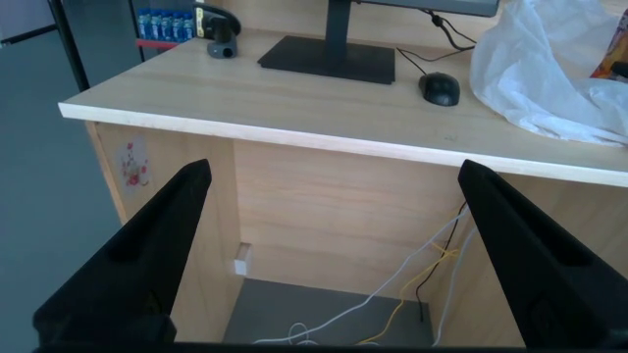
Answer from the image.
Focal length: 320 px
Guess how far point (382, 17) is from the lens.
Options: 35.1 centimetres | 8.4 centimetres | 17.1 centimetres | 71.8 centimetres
71.8 centimetres
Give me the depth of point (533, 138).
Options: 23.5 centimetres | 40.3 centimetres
40.3 centimetres
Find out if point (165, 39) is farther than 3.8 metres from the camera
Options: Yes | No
No
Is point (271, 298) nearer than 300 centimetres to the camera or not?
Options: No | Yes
Yes
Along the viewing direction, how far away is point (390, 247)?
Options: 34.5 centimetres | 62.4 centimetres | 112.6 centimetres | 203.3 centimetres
112.6 centimetres
